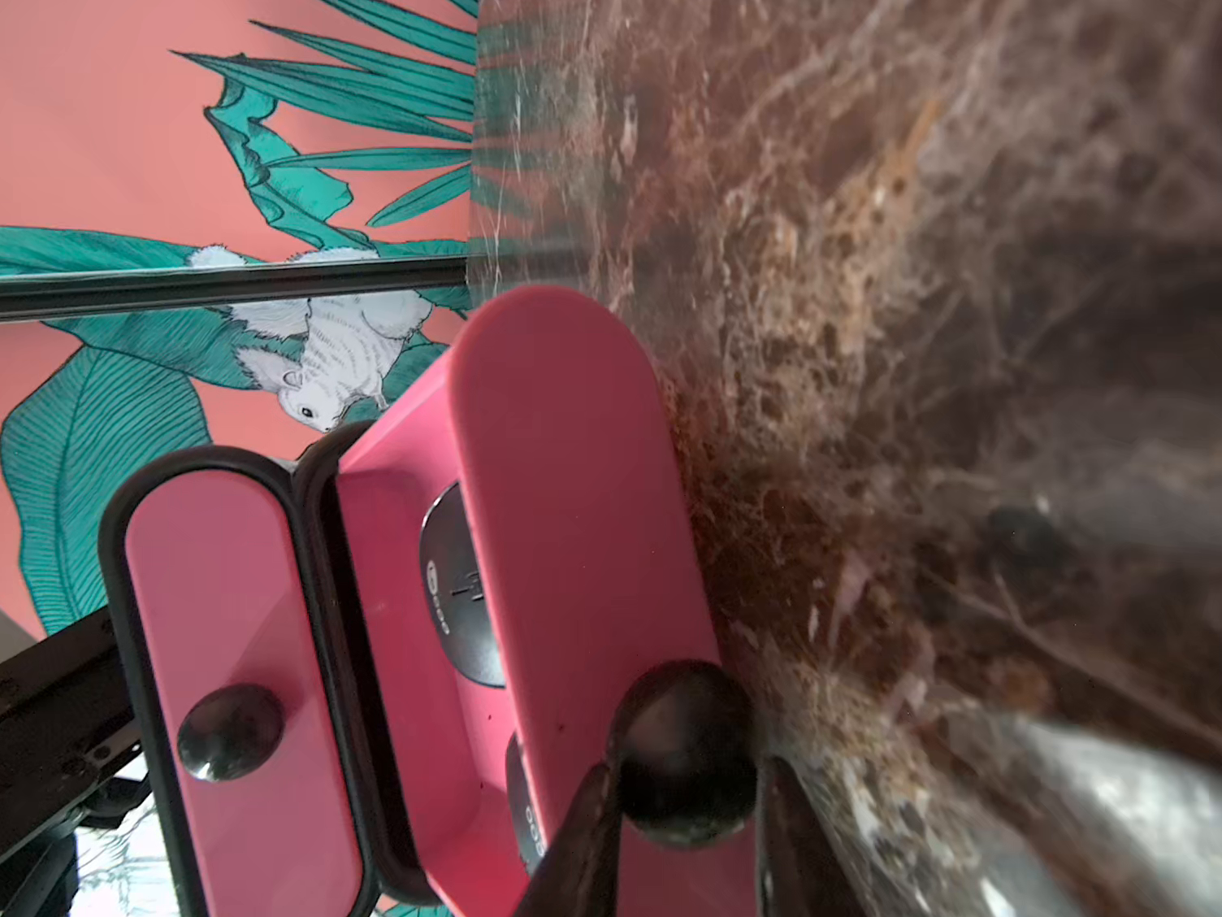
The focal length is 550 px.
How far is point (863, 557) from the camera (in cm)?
9.4
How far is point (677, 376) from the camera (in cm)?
15.3
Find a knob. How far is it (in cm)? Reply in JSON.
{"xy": [231, 729], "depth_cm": 19.1}
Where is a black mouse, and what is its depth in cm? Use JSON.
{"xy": [448, 556], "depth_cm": 16.0}
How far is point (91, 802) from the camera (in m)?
0.272
